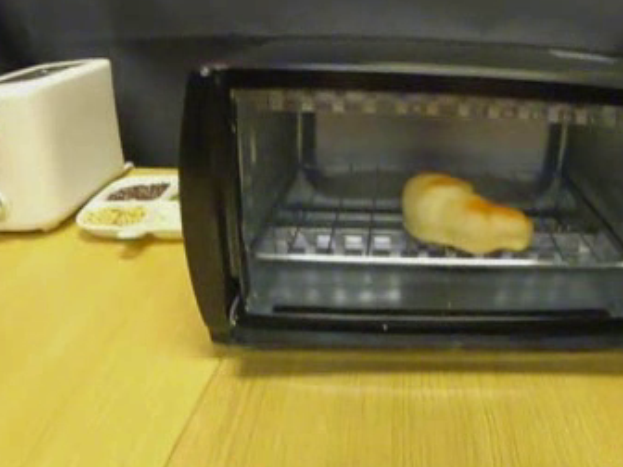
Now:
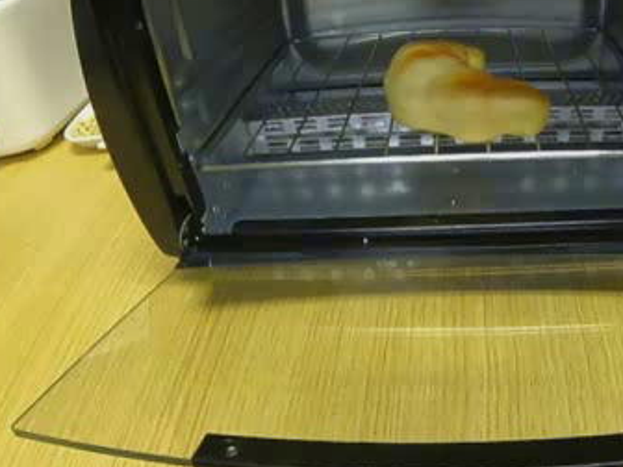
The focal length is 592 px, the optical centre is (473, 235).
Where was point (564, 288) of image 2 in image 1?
[540, 373]
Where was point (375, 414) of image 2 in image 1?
[400, 462]
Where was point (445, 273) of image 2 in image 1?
[443, 361]
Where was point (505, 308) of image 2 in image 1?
[495, 387]
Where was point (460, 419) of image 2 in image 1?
[471, 466]
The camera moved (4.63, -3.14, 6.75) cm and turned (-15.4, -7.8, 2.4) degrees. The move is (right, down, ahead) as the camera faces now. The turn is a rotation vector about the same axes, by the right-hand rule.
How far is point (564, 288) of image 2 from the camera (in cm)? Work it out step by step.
Match in image 1: (540, 373)
Lens distortion: too large to triangulate
Depth by eye ≈ 28.5 cm
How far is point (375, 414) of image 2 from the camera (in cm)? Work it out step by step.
Match in image 1: (400, 462)
Lens distortion: too large to triangulate
Depth by eye ≈ 22.7 cm
